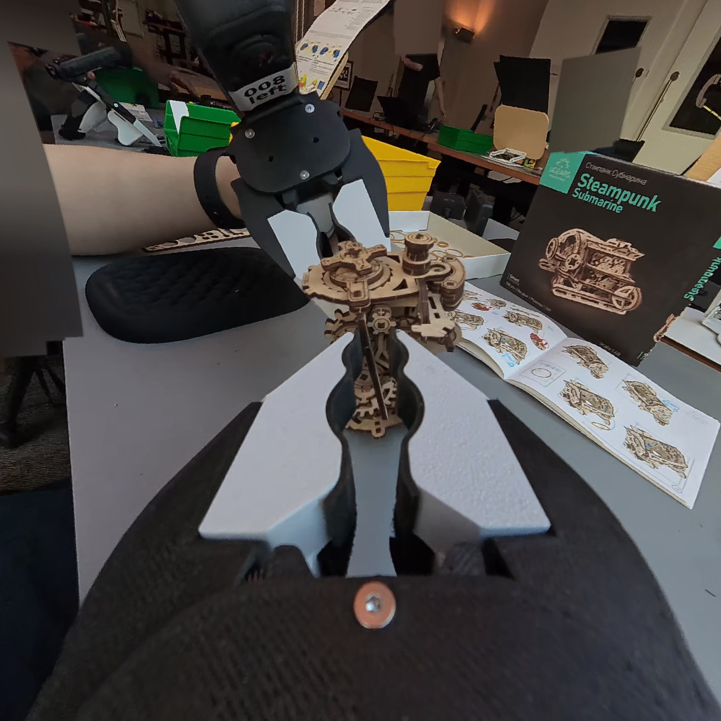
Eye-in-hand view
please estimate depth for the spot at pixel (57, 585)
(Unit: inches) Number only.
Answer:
11
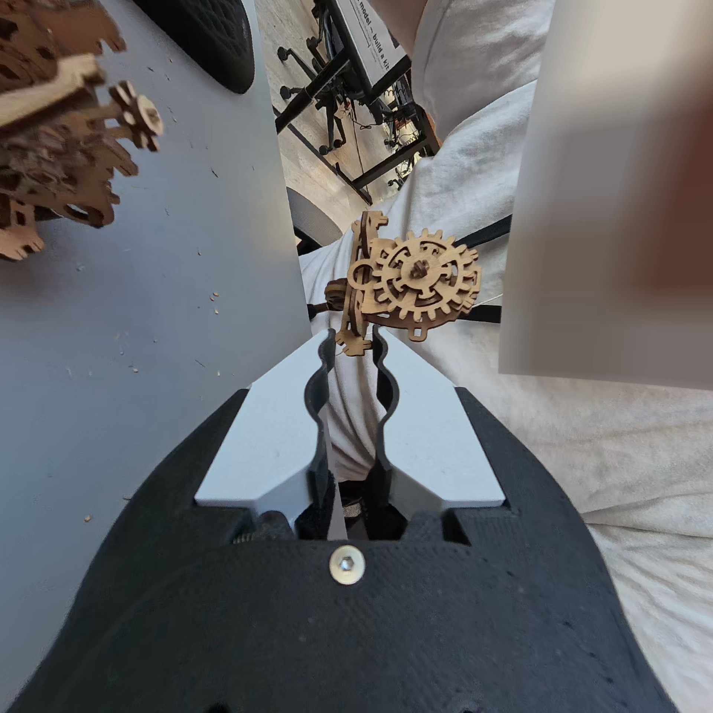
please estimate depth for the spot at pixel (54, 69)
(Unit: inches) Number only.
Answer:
3
